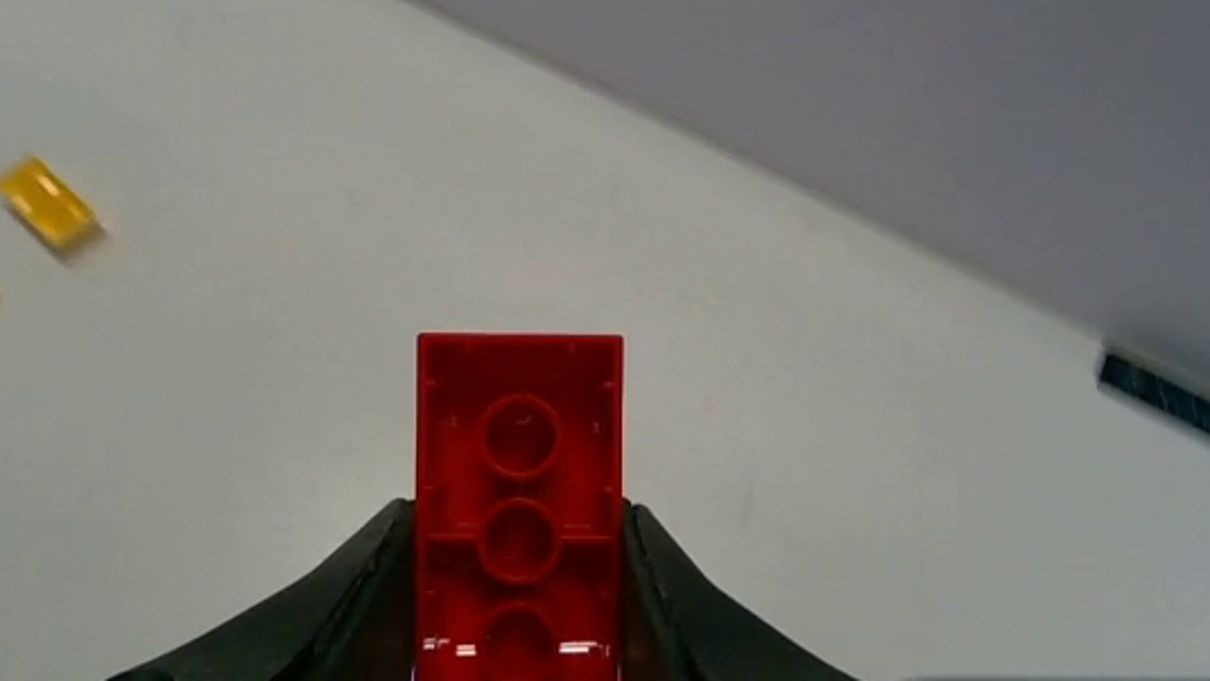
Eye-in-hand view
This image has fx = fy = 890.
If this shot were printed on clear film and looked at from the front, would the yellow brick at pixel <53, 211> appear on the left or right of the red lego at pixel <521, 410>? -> Left
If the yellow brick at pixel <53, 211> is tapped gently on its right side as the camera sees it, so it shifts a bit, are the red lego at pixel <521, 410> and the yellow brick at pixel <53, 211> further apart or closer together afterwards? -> Further apart
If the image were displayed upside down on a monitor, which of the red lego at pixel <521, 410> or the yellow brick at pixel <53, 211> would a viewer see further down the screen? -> The yellow brick
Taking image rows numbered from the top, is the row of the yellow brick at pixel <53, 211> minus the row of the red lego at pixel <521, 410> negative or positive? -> Negative
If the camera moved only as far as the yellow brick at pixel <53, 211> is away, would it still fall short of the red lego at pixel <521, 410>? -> No
